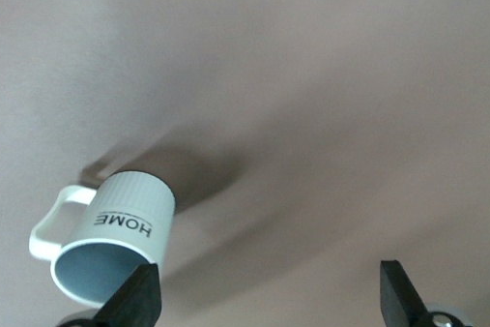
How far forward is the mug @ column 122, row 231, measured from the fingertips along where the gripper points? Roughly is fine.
It's 10 centimetres.
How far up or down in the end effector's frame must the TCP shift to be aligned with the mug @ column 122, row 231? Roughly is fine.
You'd move 2 centimetres down.
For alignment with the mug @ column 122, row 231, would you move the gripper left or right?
The mug @ column 122, row 231? left.
